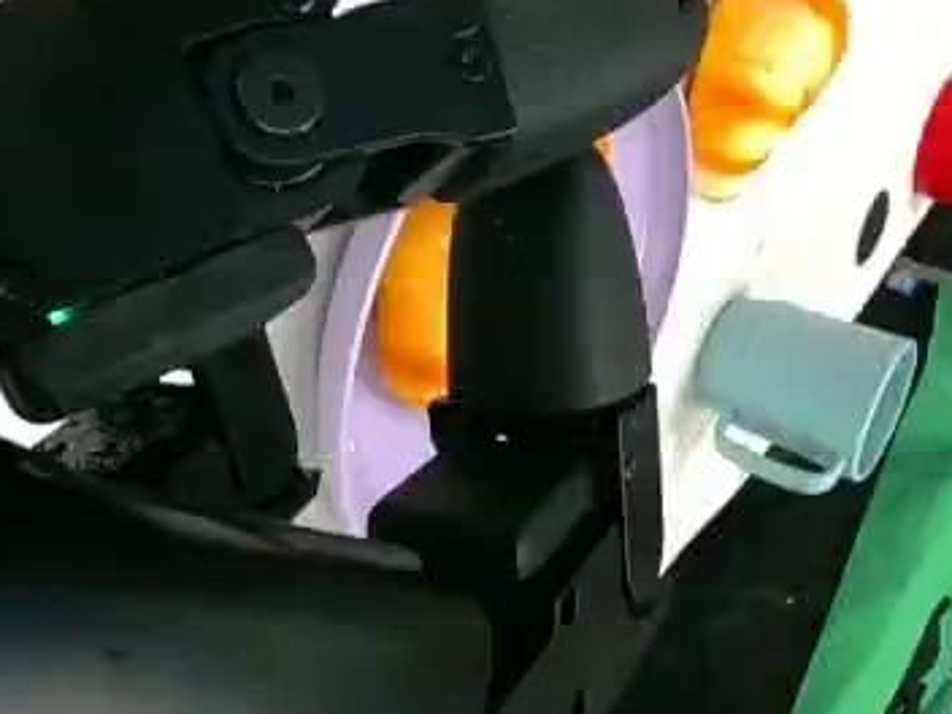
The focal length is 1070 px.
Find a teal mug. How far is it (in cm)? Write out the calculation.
Pixel: (791, 377)
Opposite edges: (698, 369), (895, 428)
Size in the image = √((895 − 698)² + (428 − 369)²) = 206 px
Actual size ≈ 11.3 cm
Depth = focal length × actual size ÷ size in the image = 1070 × 11.3 ÷ 206 = 58.7 cm
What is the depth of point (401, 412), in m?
0.340
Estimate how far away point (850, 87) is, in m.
0.609
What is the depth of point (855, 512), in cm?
102.2
